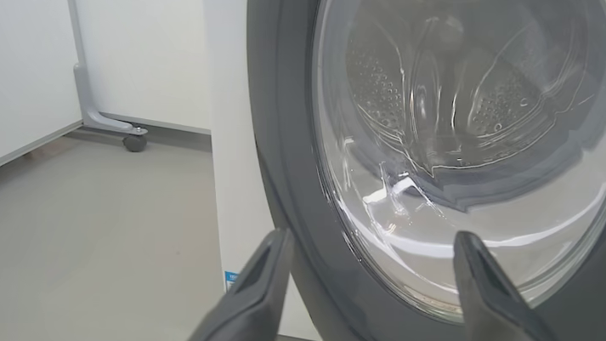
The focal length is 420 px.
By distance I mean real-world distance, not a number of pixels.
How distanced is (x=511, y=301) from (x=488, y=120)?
1.434 ft

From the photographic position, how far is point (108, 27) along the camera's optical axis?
112.0cm

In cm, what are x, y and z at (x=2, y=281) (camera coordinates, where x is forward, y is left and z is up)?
(77.9, 50.8, -18.9)

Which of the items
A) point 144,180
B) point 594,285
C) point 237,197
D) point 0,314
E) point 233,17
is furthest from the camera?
point 144,180

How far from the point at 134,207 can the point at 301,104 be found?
0.681 metres

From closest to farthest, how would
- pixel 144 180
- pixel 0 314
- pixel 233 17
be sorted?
pixel 233 17 → pixel 0 314 → pixel 144 180

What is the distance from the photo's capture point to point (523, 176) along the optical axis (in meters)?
0.458

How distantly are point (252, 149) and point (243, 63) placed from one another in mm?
99

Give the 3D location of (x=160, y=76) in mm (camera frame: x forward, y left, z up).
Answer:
(1149, 361, 241)

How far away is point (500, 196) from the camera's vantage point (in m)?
0.474

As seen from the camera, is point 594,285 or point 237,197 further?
point 237,197

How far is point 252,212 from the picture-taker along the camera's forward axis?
1.809 ft

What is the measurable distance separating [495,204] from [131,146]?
103.5 centimetres

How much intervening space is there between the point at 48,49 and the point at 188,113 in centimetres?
33.7

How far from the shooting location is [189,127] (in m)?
1.197

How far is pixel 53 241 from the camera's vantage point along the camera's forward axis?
884 millimetres

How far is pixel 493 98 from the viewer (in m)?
0.456

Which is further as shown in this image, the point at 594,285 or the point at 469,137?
the point at 469,137

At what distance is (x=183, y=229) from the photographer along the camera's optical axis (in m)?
0.926

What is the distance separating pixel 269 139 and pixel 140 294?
0.449m

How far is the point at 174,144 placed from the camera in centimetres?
129.7

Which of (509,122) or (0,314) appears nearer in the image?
(509,122)

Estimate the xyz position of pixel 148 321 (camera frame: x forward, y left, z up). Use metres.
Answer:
(0.703, 0.243, -0.240)
